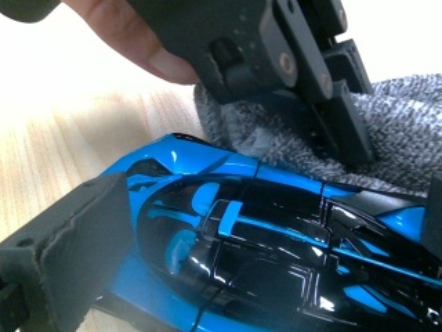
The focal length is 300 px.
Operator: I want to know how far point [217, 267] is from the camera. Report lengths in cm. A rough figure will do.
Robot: 8 centimetres
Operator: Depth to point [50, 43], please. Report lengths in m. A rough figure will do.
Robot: 0.21 metres
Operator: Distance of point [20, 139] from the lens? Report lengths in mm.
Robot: 161 millimetres
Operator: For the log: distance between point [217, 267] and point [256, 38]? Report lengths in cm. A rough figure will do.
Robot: 6 centimetres
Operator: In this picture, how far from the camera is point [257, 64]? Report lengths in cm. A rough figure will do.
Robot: 6 centimetres
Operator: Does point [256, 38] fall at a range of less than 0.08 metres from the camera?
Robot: Yep
